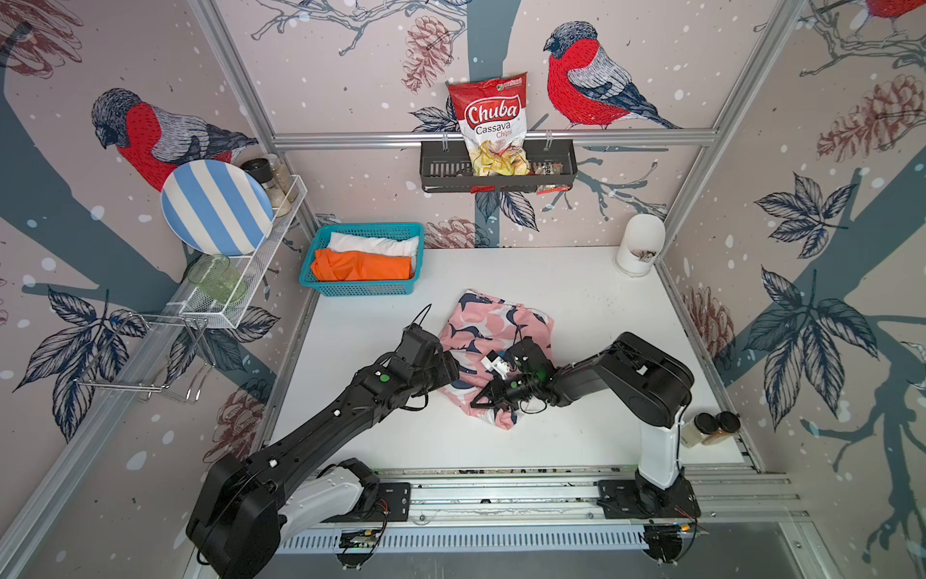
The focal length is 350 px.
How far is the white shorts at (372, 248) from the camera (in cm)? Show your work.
Real size ≈ 30.2 cm
Endpoints: (327, 245), (417, 251)
Size in the image = √((417 − 327)² + (251 − 245)²) = 90 px
Depth = focal length × real size / size in the image = 350 × 30.2 / 90 = 117.4 cm
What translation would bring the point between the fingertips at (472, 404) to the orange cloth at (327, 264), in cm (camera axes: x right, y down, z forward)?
-45.0, -35.7, 20.7
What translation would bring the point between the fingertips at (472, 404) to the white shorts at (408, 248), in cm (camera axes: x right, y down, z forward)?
-21.1, -41.1, 26.4
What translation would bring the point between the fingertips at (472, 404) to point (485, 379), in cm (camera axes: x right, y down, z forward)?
3.4, -5.1, 4.4
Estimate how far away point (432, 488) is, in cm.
78.3
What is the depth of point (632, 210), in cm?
119.4
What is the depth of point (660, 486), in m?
0.629
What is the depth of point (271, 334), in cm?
97.9
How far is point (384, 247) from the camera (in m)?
1.157
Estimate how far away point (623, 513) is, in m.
0.729
